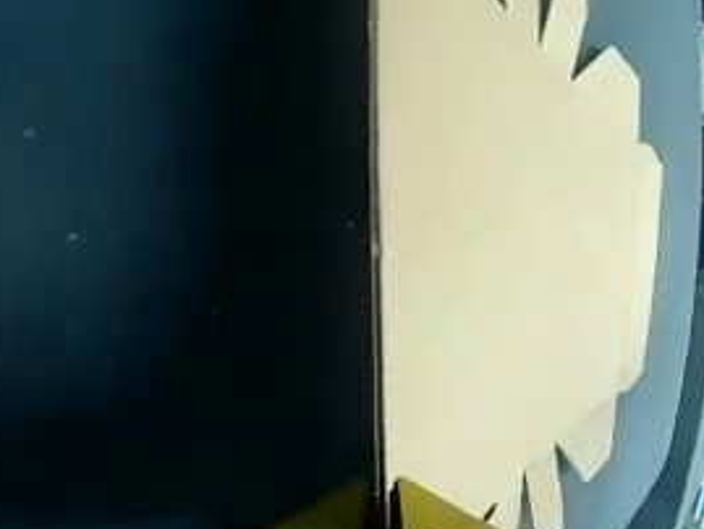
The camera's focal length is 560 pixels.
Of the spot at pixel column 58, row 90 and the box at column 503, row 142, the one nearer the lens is the spot at pixel column 58, row 90.
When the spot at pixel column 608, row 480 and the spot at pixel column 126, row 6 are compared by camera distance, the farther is the spot at pixel column 608, row 480.
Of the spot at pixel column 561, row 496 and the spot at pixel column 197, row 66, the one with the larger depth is the spot at pixel column 561, row 496.
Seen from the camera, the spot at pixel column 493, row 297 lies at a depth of 7.8 inches.
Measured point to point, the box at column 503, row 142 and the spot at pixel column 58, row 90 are 6.1 inches apart.
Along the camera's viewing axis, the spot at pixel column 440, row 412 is 7.0 inches out.
